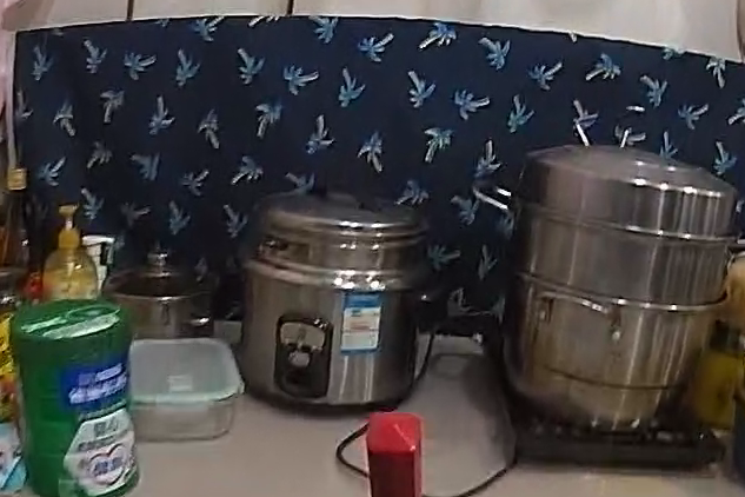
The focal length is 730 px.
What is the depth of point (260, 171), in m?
1.101
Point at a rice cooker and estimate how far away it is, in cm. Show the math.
Location: (336, 271)
Endpoints: (244, 295), (421, 307)
Size in the image = √((421 − 244)² + (307 − 295)²) = 177 px
Physical size ≈ 22.7 cm
Depth = focal length × physical size ÷ size in the image = 730 × 22.7 ÷ 177 = 93.6 cm
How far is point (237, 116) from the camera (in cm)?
106.6
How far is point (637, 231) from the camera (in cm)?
75.8
